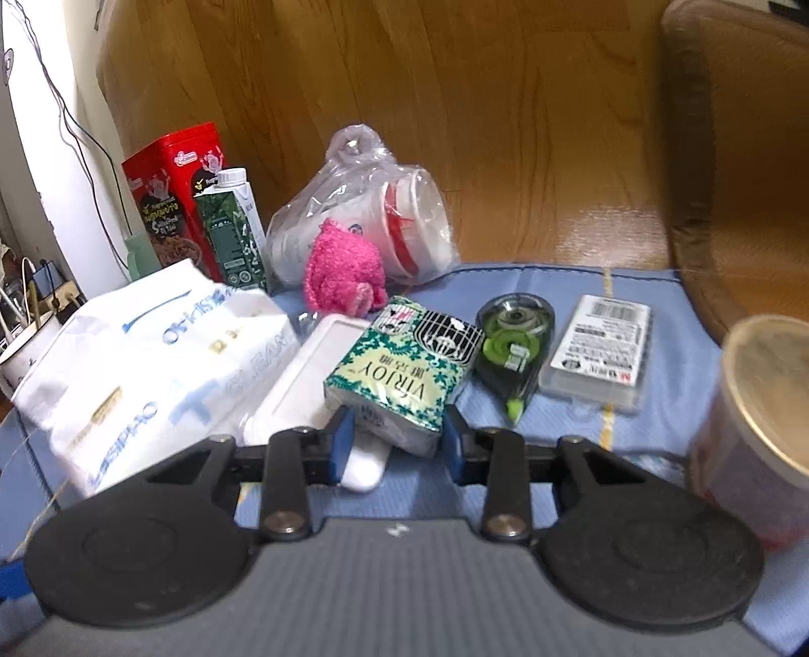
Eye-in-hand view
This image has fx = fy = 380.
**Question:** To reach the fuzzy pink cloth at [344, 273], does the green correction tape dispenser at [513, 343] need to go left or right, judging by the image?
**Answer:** left

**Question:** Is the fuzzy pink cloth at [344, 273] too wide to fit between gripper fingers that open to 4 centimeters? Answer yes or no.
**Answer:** yes

